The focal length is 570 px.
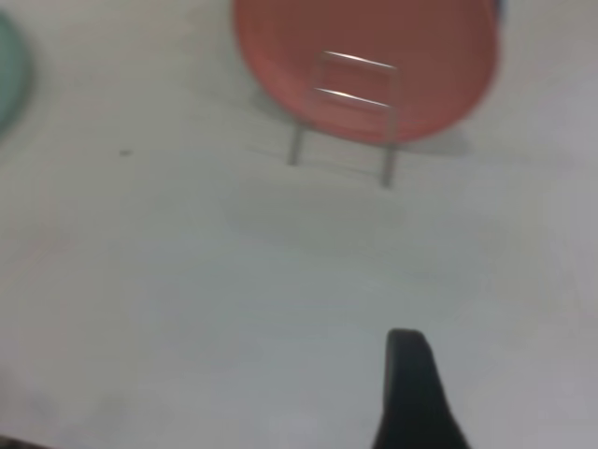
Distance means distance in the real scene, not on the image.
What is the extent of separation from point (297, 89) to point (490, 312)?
247 mm

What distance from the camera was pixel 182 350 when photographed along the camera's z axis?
1.418 ft

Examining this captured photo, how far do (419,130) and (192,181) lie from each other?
0.657 feet

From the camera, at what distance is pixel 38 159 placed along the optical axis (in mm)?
503

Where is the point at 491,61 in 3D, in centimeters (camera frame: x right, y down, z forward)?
(14.5, -12.4, 42.2)

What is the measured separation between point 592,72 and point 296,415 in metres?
0.428

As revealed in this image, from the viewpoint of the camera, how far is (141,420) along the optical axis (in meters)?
0.411

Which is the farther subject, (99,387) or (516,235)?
(516,235)

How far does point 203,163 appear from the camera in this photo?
0.504m

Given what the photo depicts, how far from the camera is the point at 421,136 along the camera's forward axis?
486mm

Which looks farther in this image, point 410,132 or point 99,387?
point 410,132

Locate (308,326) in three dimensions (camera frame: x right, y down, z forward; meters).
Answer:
(0.012, 0.076, 0.441)

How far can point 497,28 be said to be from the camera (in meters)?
0.408

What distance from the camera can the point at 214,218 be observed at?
18.93 inches

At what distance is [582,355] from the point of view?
43.3 cm

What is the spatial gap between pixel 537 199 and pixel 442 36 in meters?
0.164

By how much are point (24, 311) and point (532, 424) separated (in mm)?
388

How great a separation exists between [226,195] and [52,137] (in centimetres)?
16.8

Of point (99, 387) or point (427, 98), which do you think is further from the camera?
point (427, 98)

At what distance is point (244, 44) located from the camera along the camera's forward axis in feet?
1.561

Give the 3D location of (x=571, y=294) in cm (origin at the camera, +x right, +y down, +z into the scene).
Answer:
(22.0, 5.2, 45.5)
